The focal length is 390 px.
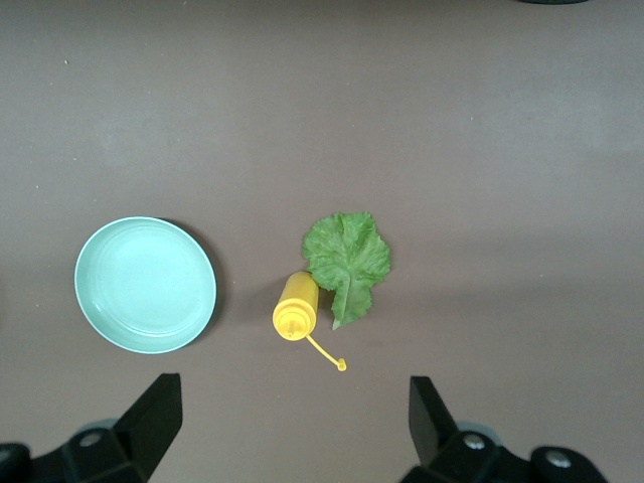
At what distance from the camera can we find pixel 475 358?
1.897 feet

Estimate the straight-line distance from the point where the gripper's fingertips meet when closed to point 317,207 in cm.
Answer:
39.4

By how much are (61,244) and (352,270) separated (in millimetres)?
419

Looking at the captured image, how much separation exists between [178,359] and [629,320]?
0.670 metres

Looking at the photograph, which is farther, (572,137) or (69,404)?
(69,404)

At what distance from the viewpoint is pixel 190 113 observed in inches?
20.57

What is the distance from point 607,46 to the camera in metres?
0.501

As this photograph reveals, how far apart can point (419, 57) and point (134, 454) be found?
529mm

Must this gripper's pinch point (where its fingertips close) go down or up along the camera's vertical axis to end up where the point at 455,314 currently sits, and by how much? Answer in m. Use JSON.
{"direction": "down", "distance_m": 0.044}

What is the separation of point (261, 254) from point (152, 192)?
0.570 ft

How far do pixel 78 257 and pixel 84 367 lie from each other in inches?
7.23

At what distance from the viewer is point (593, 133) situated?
0.520 meters

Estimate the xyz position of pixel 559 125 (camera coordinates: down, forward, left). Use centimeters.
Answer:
(-15.9, 51.9, -31.7)

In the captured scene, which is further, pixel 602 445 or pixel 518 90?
pixel 602 445

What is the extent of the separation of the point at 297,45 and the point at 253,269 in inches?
12.10

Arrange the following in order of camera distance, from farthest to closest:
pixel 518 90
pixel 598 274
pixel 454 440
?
pixel 598 274
pixel 518 90
pixel 454 440

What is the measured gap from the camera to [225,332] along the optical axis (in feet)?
1.891

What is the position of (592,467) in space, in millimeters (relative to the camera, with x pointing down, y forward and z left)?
(55, 95, -66)

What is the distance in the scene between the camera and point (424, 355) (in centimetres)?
57.9

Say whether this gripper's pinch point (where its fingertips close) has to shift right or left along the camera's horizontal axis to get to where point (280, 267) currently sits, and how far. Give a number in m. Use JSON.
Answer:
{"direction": "left", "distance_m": 0.052}

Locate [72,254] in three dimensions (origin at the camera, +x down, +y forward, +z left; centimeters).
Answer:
(1.6, 55.9, 36.4)

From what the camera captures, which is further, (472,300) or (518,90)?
(472,300)

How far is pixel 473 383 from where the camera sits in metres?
0.585

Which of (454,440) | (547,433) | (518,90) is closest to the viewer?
(454,440)

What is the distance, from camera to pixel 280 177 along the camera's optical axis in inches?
21.10

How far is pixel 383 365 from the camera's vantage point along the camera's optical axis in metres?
0.583

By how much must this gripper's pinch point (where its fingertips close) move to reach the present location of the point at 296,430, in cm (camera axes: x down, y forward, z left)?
(23.1, 43.9, 3.3)
